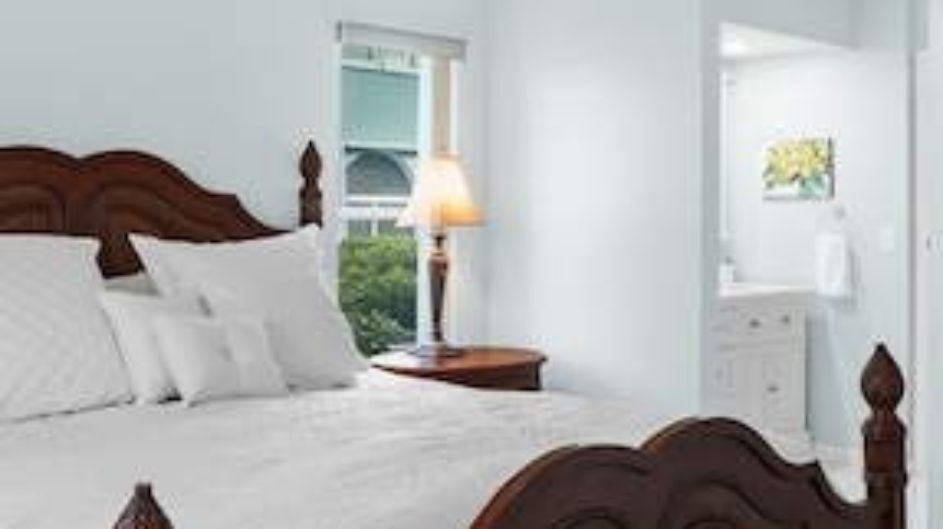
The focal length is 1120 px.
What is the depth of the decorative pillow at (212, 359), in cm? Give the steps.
Edge pixels: (156, 318), (288, 391)
Physical span ≈ 42.8 cm
Span in the image = √((288 − 156)² + (391 − 318)²) = 151 px
Distance from the camera = focal length × physical span ÷ span in the image = 1120 × 42.8 ÷ 151 = 317.5 cm
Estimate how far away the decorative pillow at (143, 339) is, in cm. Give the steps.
Edge pixels: (133, 278), (177, 399)
Physical span ≈ 36.6 cm
Span in the image = √((177 − 133)² + (399 − 278)²) = 129 px
Distance from the camera = focal length × physical span ÷ span in the image = 1120 × 36.6 ÷ 129 = 317.8 cm
